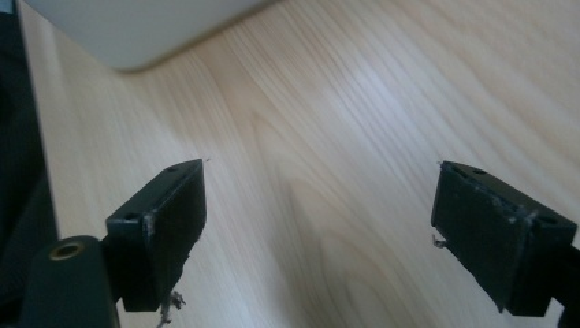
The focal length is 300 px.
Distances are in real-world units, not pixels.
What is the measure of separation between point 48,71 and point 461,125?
28.3 cm

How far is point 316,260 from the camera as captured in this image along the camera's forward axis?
0.145 metres

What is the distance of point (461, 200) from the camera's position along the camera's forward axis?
0.082m

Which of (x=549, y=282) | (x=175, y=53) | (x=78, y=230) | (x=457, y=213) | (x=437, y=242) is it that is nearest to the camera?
(x=549, y=282)

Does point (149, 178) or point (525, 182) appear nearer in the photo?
point (525, 182)

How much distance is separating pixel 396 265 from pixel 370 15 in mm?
152

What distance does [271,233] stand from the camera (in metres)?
0.153

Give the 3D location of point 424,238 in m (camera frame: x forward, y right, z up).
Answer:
(0.140, 0.064, -0.036)

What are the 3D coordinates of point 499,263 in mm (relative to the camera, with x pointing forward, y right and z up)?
(69, 49, -23)

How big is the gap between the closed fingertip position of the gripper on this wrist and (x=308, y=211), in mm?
45

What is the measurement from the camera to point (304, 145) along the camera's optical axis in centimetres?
16.8

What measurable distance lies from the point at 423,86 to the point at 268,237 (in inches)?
4.71

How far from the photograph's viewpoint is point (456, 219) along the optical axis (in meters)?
0.084

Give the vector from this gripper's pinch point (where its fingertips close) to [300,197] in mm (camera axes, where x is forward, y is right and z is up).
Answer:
(45, -3, -11)

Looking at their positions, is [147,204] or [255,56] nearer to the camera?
[147,204]

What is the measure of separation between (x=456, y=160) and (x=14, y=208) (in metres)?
0.269

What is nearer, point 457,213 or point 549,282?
point 549,282

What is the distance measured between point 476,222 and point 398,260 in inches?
2.75

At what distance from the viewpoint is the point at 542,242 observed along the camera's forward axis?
61 mm

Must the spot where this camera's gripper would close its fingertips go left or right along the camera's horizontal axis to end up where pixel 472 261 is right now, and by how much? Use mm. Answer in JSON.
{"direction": "right", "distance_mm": 40}

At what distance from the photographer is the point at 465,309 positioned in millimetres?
127

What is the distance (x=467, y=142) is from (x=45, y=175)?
25.9 cm

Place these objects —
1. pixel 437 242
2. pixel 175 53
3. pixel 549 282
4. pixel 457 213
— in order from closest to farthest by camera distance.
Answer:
pixel 549 282, pixel 457 213, pixel 437 242, pixel 175 53

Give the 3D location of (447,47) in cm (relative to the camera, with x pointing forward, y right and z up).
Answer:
(17.3, 9.3, 6.8)

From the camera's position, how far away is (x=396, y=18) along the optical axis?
0.616ft

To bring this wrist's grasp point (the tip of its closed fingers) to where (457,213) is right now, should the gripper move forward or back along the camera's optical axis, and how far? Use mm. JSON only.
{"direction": "back", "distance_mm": 29}

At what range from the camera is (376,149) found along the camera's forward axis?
0.525 feet
